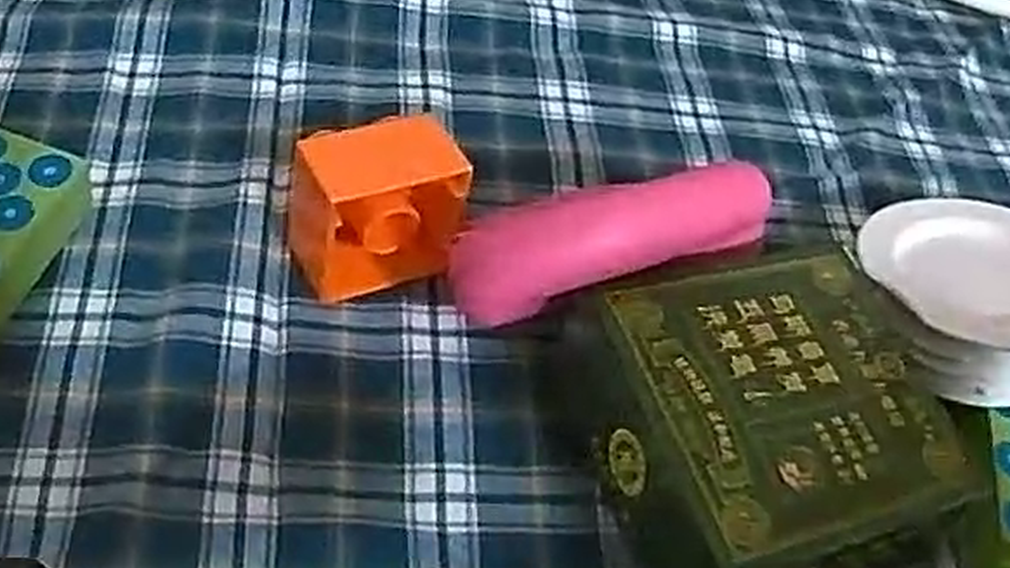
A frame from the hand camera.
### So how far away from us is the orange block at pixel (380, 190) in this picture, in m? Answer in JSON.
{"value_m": 0.208}

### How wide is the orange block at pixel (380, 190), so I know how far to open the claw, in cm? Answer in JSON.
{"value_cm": 3.7}

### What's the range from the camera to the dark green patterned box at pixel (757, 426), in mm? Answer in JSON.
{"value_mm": 182}

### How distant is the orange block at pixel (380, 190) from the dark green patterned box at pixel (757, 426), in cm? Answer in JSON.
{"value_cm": 8.5}

